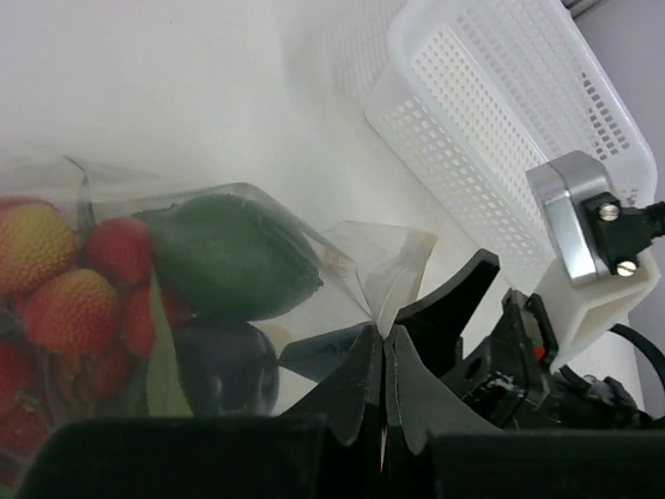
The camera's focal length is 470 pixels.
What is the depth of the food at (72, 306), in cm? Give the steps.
True span ≈ 4.0 cm
Endpoints: (72, 271), (72, 353)
Span in pixels = 353 - 271 = 82 px
Depth = focal length × true span / span in pixels = 470 × 4.0 / 82 = 22.9 cm
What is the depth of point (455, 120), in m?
0.520
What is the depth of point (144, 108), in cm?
33.1
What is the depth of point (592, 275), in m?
0.159
